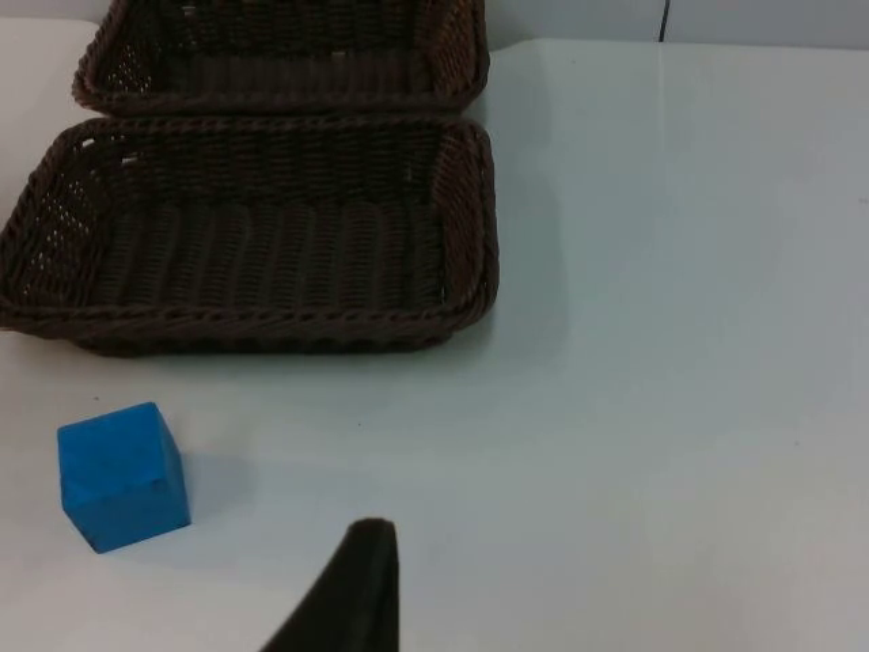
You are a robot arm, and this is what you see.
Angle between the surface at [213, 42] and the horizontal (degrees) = 74°
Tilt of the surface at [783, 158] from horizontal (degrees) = 0°
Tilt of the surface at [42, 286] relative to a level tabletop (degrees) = 69°
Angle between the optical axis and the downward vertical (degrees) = 42°
